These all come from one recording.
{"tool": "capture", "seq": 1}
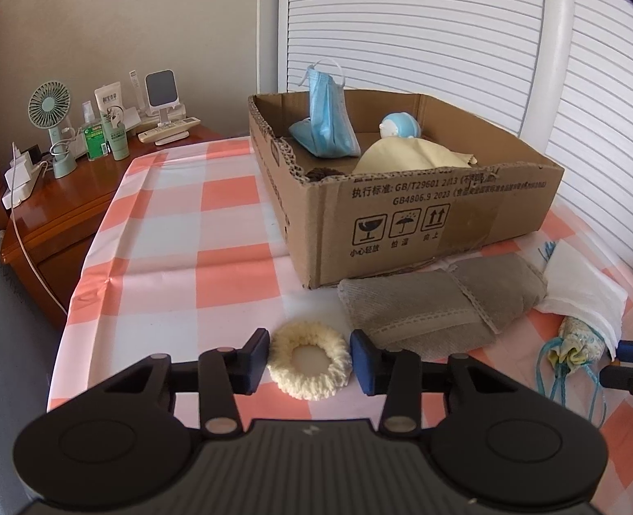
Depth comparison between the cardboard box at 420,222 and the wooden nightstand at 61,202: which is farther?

The wooden nightstand

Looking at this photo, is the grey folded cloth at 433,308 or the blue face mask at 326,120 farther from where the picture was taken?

The blue face mask

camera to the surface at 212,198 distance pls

27.3 centimeters

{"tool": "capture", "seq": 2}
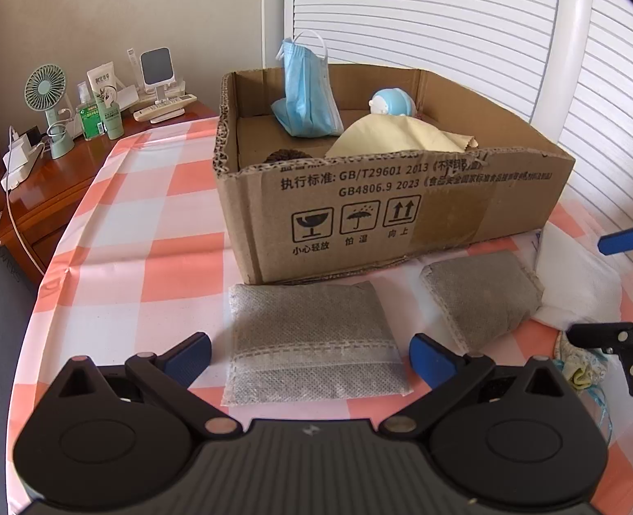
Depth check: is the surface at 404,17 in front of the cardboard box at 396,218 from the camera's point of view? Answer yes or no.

No

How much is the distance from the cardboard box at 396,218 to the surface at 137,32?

83.6 centimeters

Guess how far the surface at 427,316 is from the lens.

16.3 centimeters

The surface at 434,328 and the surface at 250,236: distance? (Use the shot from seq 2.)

11.0 centimeters

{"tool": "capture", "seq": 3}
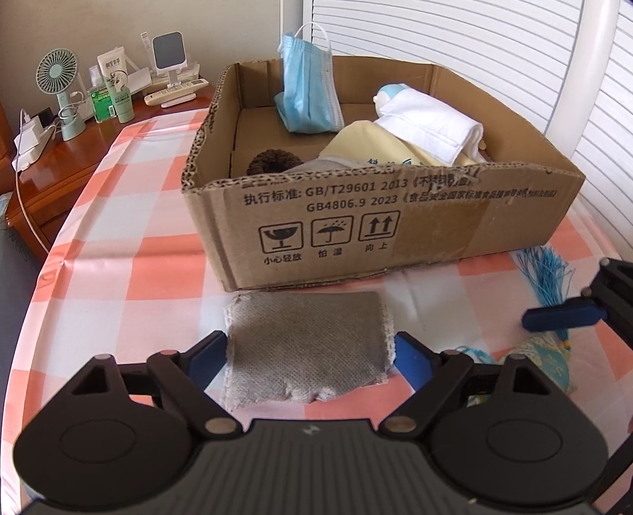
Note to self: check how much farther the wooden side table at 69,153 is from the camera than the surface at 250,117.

11.7 centimeters

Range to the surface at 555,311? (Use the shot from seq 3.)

13.8 centimeters

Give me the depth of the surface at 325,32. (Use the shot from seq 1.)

63.2 centimeters

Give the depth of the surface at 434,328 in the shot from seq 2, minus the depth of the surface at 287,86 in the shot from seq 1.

-69.1 centimeters

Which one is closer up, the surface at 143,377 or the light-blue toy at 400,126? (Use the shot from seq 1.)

The surface at 143,377

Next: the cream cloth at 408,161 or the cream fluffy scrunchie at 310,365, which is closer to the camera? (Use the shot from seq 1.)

The cream fluffy scrunchie

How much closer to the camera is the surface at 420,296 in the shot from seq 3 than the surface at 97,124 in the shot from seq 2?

28.8 centimeters

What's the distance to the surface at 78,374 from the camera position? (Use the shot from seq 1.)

13.0 centimeters

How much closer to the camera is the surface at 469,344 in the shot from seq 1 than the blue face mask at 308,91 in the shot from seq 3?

8.0 centimeters

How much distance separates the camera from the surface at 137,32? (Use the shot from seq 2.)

51.8 centimeters

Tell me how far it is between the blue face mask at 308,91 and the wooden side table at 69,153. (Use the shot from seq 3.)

49.7 centimeters

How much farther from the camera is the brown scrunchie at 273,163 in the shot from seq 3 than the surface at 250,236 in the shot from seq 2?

6.7 centimeters

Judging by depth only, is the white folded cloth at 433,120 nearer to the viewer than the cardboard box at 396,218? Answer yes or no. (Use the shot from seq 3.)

No

